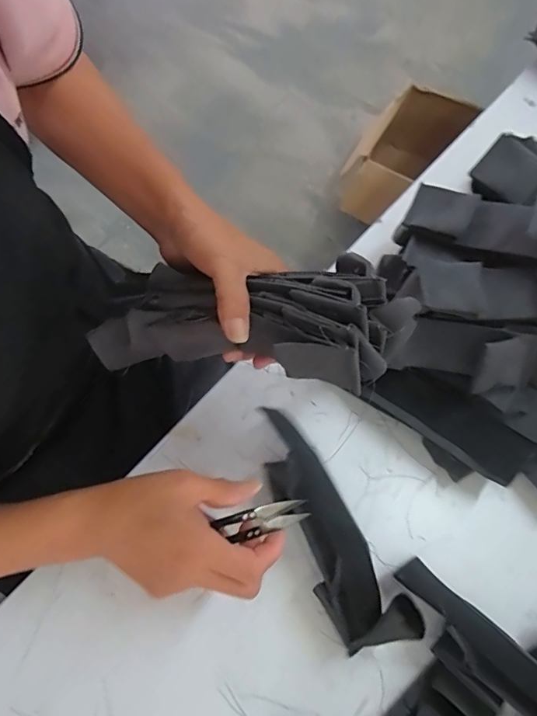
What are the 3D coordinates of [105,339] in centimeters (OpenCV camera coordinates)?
(-11.6, -1.3, 33.2)

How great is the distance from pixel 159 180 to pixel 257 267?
0.305 ft

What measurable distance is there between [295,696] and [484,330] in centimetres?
31.4

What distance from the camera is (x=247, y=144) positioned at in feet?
6.160

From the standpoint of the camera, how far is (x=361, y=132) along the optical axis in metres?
1.819

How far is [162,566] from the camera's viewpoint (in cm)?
28.8

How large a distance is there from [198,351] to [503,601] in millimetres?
317

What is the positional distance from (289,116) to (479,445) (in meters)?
1.773

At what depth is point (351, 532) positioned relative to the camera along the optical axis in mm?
368

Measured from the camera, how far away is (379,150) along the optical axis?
178.5 cm

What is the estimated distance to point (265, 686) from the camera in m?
0.348

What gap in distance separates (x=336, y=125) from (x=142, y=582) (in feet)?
6.215

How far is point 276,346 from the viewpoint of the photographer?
27.8 cm

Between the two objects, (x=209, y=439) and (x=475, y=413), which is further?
(x=209, y=439)

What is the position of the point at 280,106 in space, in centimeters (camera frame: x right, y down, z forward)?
(5.1, -104.1, 191.8)

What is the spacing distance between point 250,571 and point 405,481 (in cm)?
18.7

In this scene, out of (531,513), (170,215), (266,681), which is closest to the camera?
(170,215)

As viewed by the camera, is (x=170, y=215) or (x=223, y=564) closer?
(x=223, y=564)

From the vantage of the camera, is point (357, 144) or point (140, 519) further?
point (357, 144)

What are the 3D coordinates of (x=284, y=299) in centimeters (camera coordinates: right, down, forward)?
(1.0, -3.7, 29.1)

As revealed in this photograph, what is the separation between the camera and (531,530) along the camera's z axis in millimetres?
399

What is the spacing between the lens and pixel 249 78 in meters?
2.035

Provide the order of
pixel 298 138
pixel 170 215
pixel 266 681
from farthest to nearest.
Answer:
pixel 298 138 > pixel 266 681 > pixel 170 215
